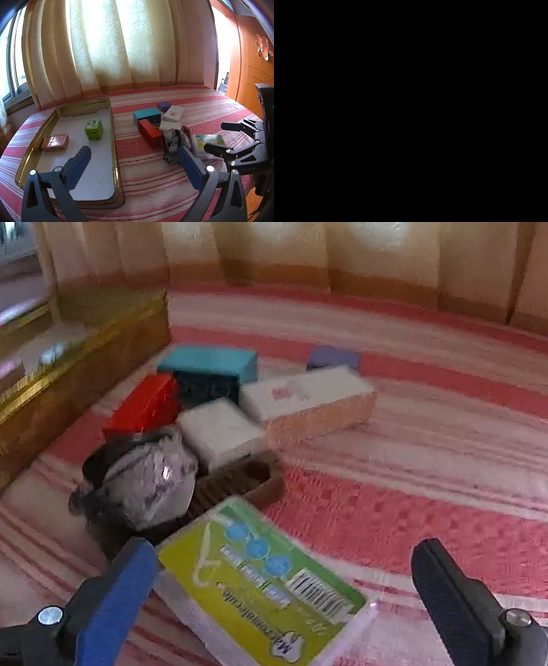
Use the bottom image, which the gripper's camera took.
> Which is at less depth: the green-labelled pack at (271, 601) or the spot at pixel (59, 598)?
the green-labelled pack at (271, 601)
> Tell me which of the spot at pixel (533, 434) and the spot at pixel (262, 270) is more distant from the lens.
the spot at pixel (262, 270)
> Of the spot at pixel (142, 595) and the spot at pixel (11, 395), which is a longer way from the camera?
the spot at pixel (11, 395)
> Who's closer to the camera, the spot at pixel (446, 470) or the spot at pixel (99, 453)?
the spot at pixel (99, 453)
